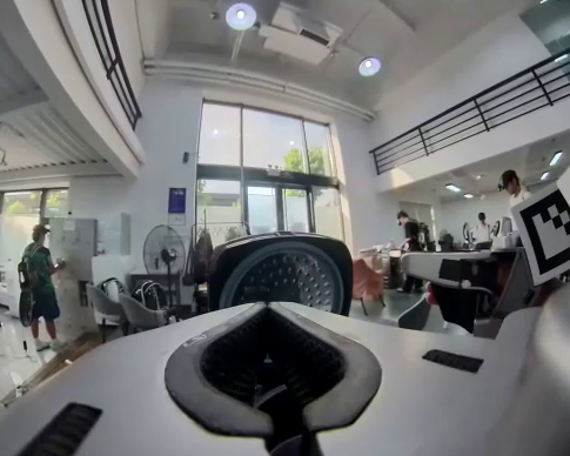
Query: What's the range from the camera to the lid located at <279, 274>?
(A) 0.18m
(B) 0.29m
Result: (B)
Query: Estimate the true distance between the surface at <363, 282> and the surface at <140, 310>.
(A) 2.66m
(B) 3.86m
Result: (A)
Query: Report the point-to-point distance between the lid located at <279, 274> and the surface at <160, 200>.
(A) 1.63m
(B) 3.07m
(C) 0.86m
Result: (B)
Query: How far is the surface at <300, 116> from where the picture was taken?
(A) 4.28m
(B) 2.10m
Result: (A)
